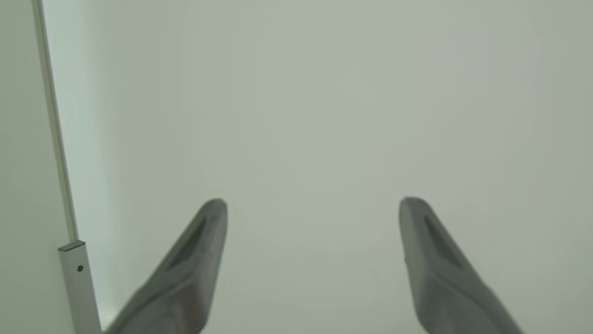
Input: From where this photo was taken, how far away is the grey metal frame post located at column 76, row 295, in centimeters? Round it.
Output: 78
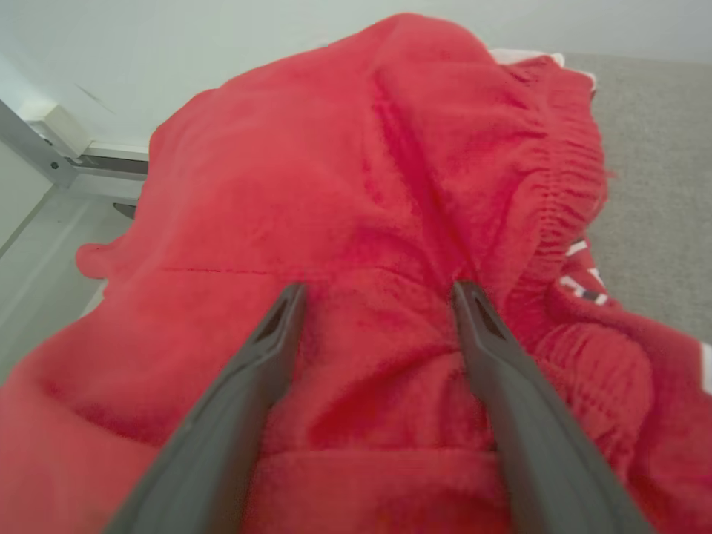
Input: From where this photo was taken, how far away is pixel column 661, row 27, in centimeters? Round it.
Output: 29
